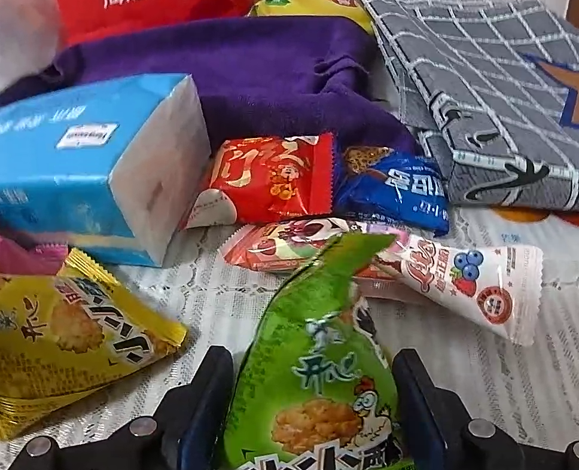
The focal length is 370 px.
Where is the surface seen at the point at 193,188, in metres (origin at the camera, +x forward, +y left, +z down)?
(0.180, 0.048, -0.024)

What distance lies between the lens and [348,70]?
8.19 inches

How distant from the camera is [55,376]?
0.308 ft

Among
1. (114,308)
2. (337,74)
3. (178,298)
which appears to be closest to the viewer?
(114,308)

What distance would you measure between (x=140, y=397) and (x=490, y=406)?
0.403 feet

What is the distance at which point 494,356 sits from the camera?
0.116 meters

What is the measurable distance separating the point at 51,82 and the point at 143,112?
29.1cm

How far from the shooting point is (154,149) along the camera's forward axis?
0.141 meters

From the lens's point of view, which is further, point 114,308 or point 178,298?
point 178,298

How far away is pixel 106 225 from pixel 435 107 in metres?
0.163

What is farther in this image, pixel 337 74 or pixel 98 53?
pixel 98 53

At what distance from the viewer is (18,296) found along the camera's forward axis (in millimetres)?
88

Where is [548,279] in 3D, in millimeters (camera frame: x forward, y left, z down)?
(138, -118, 18)

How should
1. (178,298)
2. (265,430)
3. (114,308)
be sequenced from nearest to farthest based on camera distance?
(265,430)
(114,308)
(178,298)

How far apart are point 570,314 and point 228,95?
0.655ft

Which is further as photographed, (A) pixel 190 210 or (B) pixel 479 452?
(A) pixel 190 210

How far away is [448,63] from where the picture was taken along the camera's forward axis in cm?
20.4

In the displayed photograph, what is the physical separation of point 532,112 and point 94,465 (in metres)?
0.284

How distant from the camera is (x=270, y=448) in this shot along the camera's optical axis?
78 mm

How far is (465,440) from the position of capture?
6.3cm

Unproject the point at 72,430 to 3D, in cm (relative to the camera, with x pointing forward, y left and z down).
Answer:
(10.2, 8.0, 6.8)

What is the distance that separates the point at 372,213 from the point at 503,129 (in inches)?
3.35

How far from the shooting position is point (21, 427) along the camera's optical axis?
3.69 inches
